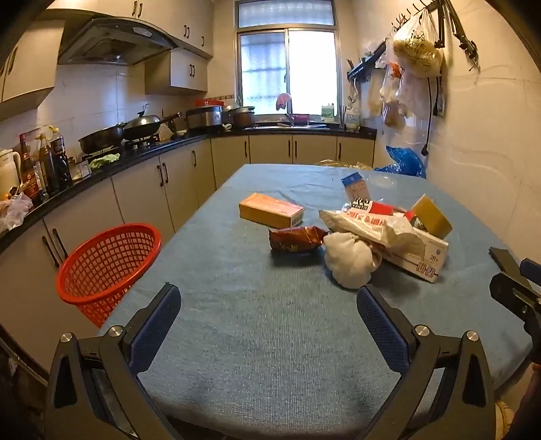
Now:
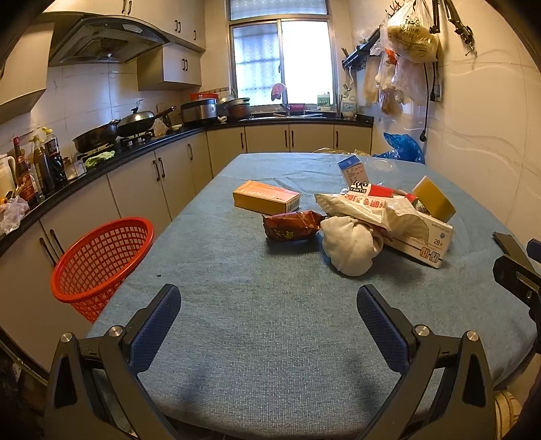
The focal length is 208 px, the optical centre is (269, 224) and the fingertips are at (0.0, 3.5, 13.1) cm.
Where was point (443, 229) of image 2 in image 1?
[439, 246]
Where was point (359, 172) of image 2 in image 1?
[361, 189]
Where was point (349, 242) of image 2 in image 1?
[350, 257]
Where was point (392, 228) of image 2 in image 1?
[390, 245]
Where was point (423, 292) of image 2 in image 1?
[417, 305]
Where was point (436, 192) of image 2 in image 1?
[433, 210]
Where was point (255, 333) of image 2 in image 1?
[260, 340]
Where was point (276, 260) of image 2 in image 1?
[280, 271]
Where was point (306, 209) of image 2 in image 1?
[309, 223]
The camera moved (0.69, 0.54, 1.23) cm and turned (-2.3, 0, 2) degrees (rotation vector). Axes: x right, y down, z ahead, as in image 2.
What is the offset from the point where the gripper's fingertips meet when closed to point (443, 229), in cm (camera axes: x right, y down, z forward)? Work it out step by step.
Same point in image 1: (439, 246)
Lens distortion: too large to triangulate
Estimated depth ≈ 17.2 cm
Right of the camera ≈ 19.5 cm
Down from the camera ≈ 0.5 cm
Offset = (right, down, depth) − fingertips = (19.5, 0.5, 17.2) − (0.0, 3.5, 13.1) = (19.5, -3.0, 4.1) cm
Between the fingers? no
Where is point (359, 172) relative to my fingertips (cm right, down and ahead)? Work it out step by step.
Same point in image 1: (361, 189)
Lens distortion: small
Corrected for the turn = (361, 189) rotated by (2.3, 0, -2) degrees = (360, 177)
Parallax in y = 177 − 172 = 5 px, too small to triangulate
Estimated depth ≈ 28.2 cm
Right of the camera ≈ 13.5 cm
Down from the camera ≈ -7.8 cm
Offset = (right, down, depth) − fingertips = (13.5, -7.8, 28.2) − (0.0, 3.5, 13.1) = (13.5, -11.3, 15.1) cm
Between the fingers? no
